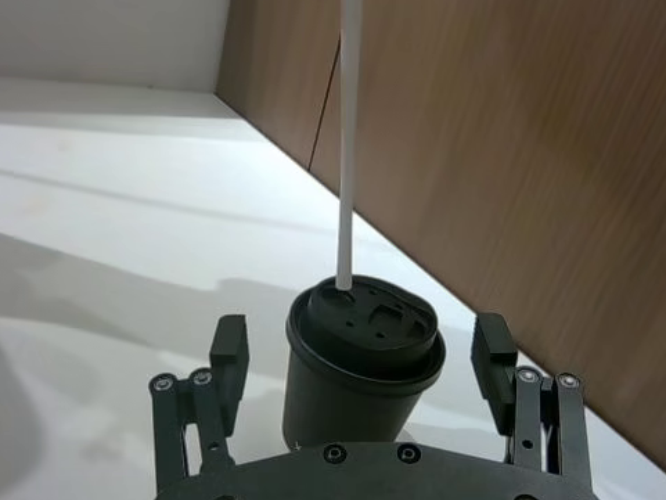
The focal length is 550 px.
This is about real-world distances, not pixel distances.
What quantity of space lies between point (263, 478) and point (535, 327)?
42.4 cm

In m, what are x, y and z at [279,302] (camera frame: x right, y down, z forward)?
(-0.047, 0.045, 0.478)

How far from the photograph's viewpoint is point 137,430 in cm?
32.9

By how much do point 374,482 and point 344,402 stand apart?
0.545 ft

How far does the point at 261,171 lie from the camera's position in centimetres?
73.6

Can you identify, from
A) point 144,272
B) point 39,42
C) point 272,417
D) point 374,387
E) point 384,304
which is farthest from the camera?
point 39,42

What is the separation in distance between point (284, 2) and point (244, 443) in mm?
659

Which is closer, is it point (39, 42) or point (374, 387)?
point (374, 387)

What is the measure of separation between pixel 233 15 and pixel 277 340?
0.699 m

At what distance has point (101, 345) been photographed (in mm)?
381

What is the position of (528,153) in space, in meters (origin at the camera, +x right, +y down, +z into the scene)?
(0.173, -0.086, 0.479)

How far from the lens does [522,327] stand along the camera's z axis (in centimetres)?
50.5

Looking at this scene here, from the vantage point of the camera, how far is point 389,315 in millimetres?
300

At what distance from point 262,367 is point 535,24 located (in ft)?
1.194

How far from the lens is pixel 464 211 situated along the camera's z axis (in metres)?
0.548

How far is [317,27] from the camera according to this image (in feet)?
2.365

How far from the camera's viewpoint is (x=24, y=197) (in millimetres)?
527

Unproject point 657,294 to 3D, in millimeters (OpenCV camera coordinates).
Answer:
(238, 32, 403)

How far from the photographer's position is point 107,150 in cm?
67.0

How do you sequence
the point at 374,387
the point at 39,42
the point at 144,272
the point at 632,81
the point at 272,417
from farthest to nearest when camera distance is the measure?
the point at 39,42 > the point at 144,272 > the point at 632,81 > the point at 272,417 > the point at 374,387

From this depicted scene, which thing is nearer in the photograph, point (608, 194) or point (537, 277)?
point (608, 194)

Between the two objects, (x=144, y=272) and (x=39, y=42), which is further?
(x=39, y=42)

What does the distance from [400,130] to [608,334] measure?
30.4 cm
